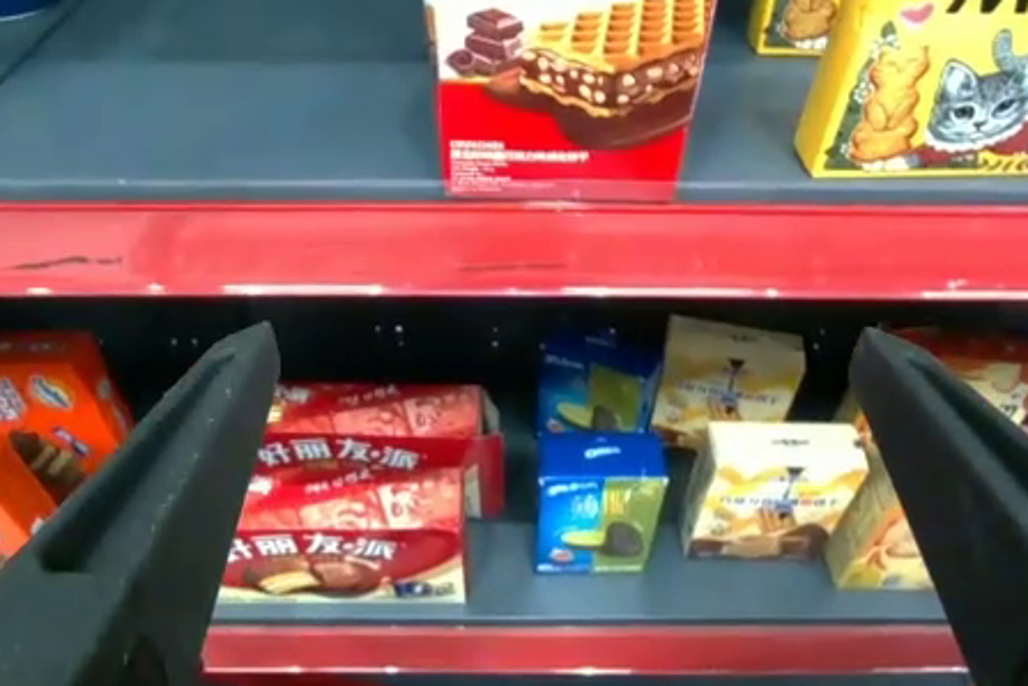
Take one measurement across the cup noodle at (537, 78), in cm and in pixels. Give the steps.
Actual size ≈ 9.6 cm
Edge pixels: (440, 78), (700, 78)
Size in the image = 700 − 440 = 260 px
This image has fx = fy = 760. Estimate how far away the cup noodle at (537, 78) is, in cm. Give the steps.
Distance = focal length × actual size / size in the image = 760 × 9.6 / 260 = 28.1 cm
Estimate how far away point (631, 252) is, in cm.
32.3
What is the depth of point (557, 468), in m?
0.576
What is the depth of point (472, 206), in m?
0.315
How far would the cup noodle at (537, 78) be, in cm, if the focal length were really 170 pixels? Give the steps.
Distance = focal length × actual size / size in the image = 170 × 9.6 / 260 = 6.3 cm
